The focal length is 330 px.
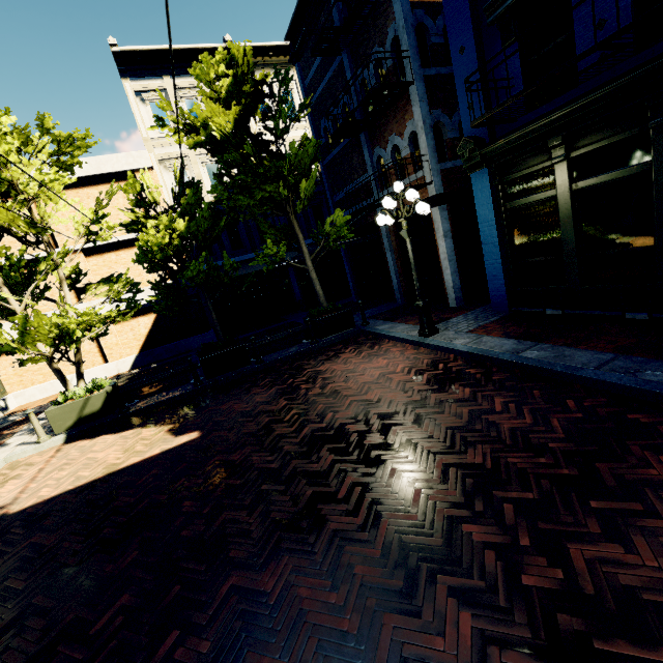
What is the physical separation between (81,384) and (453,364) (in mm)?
9419

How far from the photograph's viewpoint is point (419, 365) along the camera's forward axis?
6945mm

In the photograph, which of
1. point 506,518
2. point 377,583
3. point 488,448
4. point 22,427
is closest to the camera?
point 377,583

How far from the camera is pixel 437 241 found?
1025 cm

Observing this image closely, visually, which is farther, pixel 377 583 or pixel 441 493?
pixel 441 493

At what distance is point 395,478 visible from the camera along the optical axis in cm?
385

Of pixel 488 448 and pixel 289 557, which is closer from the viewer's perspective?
pixel 289 557

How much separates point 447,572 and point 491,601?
0.36 metres

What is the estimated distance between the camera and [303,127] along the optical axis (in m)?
18.3

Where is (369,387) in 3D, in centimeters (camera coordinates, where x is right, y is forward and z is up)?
(74, 649, -111)

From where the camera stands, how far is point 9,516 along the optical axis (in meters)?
5.33

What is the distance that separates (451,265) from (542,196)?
3.43 metres

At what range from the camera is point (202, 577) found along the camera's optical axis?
3211 mm

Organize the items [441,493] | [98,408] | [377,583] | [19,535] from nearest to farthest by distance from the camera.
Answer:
1. [377,583]
2. [441,493]
3. [19,535]
4. [98,408]

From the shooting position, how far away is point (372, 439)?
186 inches

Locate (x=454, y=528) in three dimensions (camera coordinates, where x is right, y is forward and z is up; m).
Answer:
(1.11, 3.01, -1.79)

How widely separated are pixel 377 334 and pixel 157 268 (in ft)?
21.4

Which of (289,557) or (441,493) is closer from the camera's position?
(289,557)

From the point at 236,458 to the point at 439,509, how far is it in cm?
323

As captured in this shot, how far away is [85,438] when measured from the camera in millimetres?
7984

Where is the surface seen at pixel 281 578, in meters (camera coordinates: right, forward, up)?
(-0.45, 2.98, -2.22)

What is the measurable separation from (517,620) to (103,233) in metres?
12.0

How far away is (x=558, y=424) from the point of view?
4.00 meters
